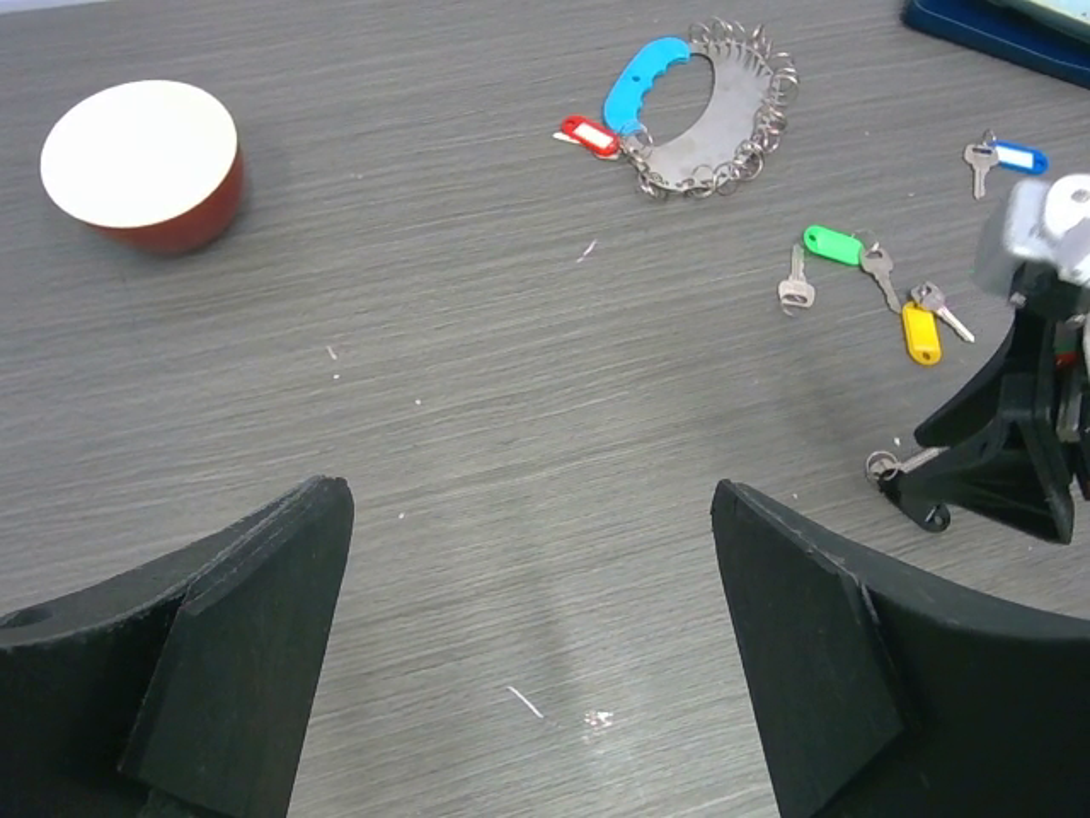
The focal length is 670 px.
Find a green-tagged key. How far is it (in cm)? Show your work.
Pixel: (842, 247)
Opposite edges: (804, 235), (861, 254)
Span in the image = √((861 - 804)² + (254 - 235)²) = 60 px
Physical span ≈ 4.2 cm
Distance from the camera = focal length × physical span / span in the image = 670 × 4.2 / 60 = 46.9 cm
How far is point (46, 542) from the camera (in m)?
0.377
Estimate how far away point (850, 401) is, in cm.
43.2
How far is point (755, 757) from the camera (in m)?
0.350
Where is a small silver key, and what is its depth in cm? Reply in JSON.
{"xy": [929, 297], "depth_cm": 46.0}
